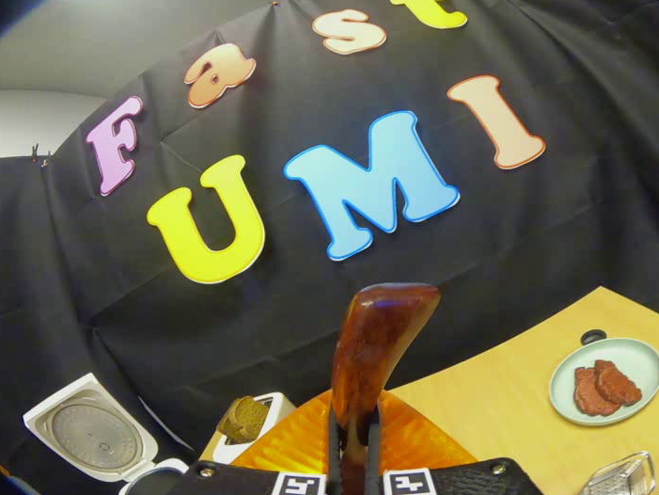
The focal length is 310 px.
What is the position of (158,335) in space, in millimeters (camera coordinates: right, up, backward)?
(-511, -285, -756)

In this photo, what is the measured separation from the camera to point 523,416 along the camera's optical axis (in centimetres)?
34.9

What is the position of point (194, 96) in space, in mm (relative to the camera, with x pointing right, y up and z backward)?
(-408, 510, -726)

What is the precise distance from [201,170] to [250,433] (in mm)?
704

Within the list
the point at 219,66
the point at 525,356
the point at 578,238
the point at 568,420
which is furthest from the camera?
the point at 219,66

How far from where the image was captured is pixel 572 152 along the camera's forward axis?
0.575 meters

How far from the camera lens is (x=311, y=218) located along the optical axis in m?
0.724

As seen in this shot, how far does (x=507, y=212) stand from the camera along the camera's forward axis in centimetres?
64.3

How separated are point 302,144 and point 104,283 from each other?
74.6 cm

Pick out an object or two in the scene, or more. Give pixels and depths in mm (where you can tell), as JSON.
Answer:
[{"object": "cooker", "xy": [141, 492]}, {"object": "wooden spoon", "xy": [371, 360], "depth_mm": 90}, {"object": "table", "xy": [498, 407], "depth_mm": 402}]

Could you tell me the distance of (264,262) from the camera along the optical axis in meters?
0.747

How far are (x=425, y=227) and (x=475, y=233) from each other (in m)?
0.126

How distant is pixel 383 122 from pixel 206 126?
0.476 m

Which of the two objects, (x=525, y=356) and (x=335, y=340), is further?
(x=335, y=340)

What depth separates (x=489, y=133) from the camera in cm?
63.0

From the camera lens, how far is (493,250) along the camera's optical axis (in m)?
0.659

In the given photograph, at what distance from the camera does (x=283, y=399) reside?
50.9 cm
